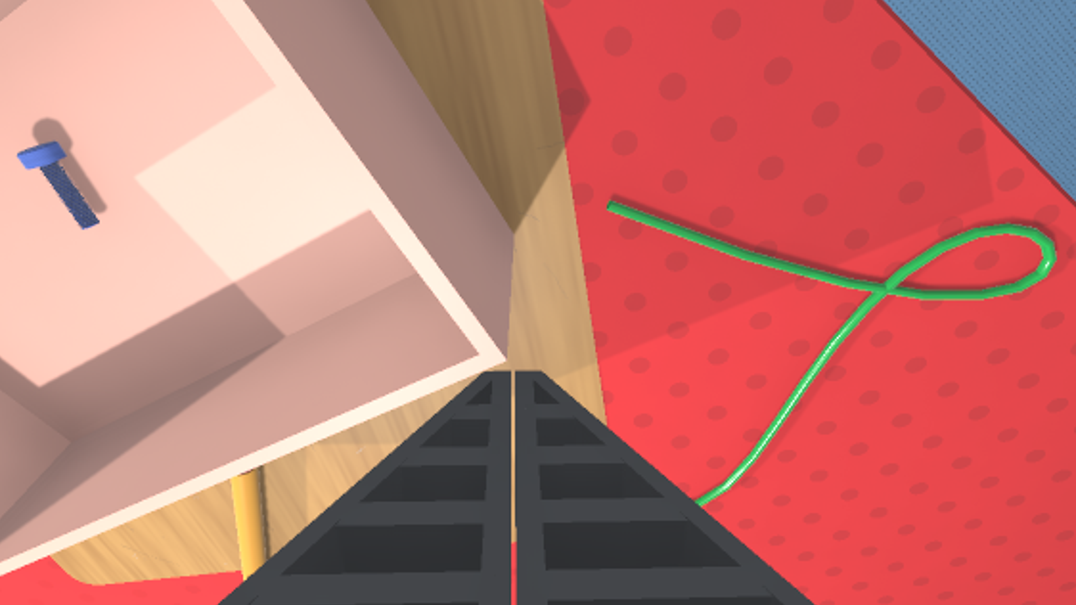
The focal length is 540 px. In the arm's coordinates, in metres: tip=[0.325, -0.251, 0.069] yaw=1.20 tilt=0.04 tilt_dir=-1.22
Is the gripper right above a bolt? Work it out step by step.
Bolt: pixel (60, 179)
Where the gripper would land: (521, 182)
Offset right in the picture: about -0.152 m
Offset up in the picture: about 0.003 m
Picture right, in the arm's axes = (cos(yaw), sin(yaw)) = (cos(1.20), sin(1.20)) = (0.362, 0.932)
Picture up, in the arm's axes = (-sin(yaw), cos(yaw)) = (-0.932, 0.362)
Move = offset right * picture right + offset up * picture up = -0.152 * (0.362, 0.932) + 0.003 * (-0.932, 0.362) = (-0.058, -0.141) m
Target = tip + move = (0.325, -0.251) + (-0.058, -0.141) = (0.267, -0.392) m
Distance to move = sqrt((-0.058)^2 + (-0.141)^2) = 0.152 m
Lined up (within 0.02 m)? 0.152 >= 0.02, so no
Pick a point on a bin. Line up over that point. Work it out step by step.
Bin: pixel (177, 167)
Where the gripper would land: (521, 182)
Offset right in the picture: about -0.117 m
Offset up in the picture: about 0.005 m
Picture right, in the arm's axes = (cos(yaw), sin(yaw)) = (cos(1.20), sin(1.20)) = (0.362, 0.932)
Picture up, in the arm's axes = (-sin(yaw), cos(yaw)) = (-0.932, 0.362)
Move = offset right * picture right + offset up * picture up = -0.117 * (0.362, 0.932) + 0.005 * (-0.932, 0.362) = (-0.047, -0.107) m
Target = tip + move = (0.325, -0.251) + (-0.047, -0.107) = (0.278, -0.358) m
Distance to move = sqrt((-0.047)^2 + (-0.107)^2) = 0.117 m
Lined up to begin with (within 0.02 m)? 0.117 >= 0.02, so no
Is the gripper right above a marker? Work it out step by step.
Marker: pixel (249, 521)
Where the gripper would land: (521, 182)
Offset right in the picture: about -0.131 m
Offset up in the picture: about -0.174 m
Picture right, in the arm's axes = (cos(yaw), sin(yaw)) = (cos(1.20), sin(1.20)) = (0.362, 0.932)
Picture up, in the arm's axes = (-sin(yaw), cos(yaw)) = (-0.932, 0.362)
Move = offset right * picture right + offset up * picture up = -0.131 * (0.362, 0.932) + (-0.174) * (-0.932, 0.362) = (0.115, -0.185) m
Target = tip + move = (0.325, -0.251) + (0.115, -0.185) = (0.440, -0.436) m
Distance to move = sqrt(0.115^2 + (-0.185)^2) = 0.218 m
Lined up (within 0.02 m)? 0.218 >= 0.02, so no
